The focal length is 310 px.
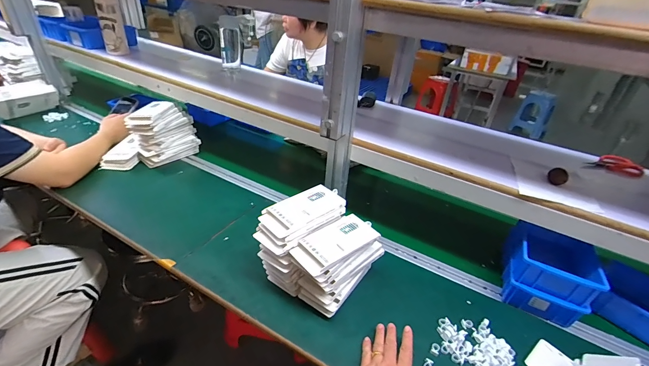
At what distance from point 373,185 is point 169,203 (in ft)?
1.894

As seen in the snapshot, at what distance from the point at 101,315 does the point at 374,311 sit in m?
1.117

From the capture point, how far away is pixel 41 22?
1088 mm

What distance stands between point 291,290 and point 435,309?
0.905ft

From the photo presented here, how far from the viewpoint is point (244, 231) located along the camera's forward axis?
727mm

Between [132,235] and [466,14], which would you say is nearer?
[466,14]

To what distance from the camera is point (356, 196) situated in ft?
3.286

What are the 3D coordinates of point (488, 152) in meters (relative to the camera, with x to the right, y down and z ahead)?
(0.363, -0.068, 0.681)

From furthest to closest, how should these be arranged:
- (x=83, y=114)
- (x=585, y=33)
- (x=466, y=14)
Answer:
(x=83, y=114)
(x=466, y=14)
(x=585, y=33)

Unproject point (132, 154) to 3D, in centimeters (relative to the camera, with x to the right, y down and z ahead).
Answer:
(-54.1, -8.0, 88.1)

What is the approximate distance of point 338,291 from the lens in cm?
54.6

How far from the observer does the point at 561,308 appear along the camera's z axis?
1.842ft

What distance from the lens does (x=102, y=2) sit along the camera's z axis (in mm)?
938

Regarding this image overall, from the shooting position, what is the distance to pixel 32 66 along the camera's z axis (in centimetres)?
111.8

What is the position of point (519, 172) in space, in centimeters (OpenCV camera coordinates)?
(38.5, -2.0, 60.4)

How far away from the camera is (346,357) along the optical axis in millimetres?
497

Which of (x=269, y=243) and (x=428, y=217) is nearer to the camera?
(x=269, y=243)

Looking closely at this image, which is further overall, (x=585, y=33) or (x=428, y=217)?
(x=428, y=217)

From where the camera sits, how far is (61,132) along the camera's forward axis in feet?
3.387

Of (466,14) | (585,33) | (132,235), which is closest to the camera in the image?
(585,33)

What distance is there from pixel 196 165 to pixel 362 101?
52.8 cm

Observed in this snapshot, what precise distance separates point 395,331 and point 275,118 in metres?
0.540

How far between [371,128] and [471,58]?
2057 mm
